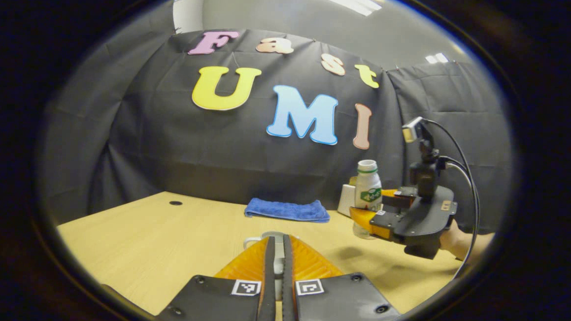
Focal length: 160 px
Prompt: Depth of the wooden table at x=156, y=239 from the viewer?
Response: 9.2 inches, roughly.

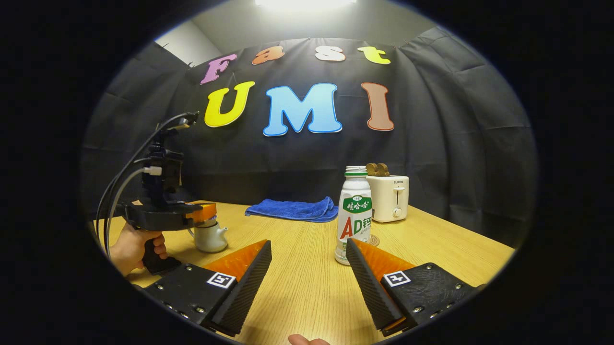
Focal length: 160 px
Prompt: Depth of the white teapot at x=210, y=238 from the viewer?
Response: 9.5 inches, roughly.

